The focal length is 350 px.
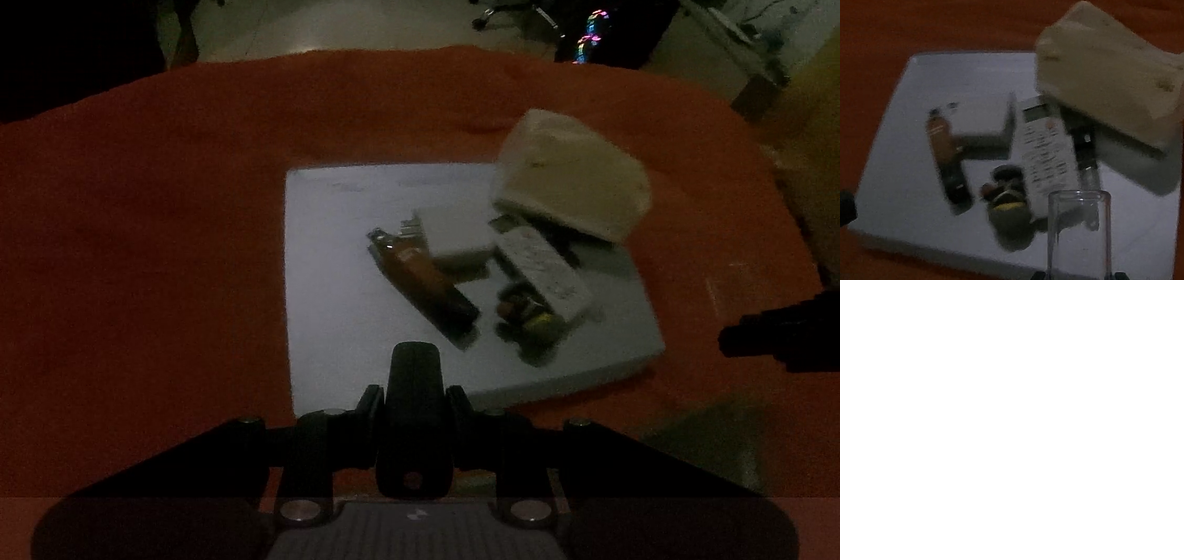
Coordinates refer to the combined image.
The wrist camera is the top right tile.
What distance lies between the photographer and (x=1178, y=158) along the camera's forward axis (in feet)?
0.963

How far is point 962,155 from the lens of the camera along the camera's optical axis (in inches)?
14.34

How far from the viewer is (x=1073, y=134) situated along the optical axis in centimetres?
32.2

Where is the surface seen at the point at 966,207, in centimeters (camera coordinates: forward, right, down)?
(33.4, -4.5, 6.5)

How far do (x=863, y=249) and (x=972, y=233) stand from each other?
161 millimetres

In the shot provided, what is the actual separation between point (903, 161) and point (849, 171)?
0.407 feet

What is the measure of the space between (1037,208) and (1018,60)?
0.188 m

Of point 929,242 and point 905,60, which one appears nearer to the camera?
point 929,242

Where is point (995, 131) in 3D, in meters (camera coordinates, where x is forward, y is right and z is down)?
(0.335, -0.015, -0.008)

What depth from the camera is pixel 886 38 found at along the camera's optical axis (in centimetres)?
57.5

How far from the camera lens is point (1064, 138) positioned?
319 millimetres

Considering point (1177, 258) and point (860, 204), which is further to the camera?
point (860, 204)

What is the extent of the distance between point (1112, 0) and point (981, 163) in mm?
298

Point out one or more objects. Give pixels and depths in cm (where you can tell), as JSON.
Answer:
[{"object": "remote control", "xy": [1046, 150], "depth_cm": 31.7}, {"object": "tissue pack", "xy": [1113, 90], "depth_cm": 27.0}, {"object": "clear plastic tube", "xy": [1078, 239]}]

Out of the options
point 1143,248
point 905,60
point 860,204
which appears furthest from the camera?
point 905,60

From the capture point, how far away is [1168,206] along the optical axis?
0.277m

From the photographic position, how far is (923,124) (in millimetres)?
399

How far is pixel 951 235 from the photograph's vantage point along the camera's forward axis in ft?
1.069
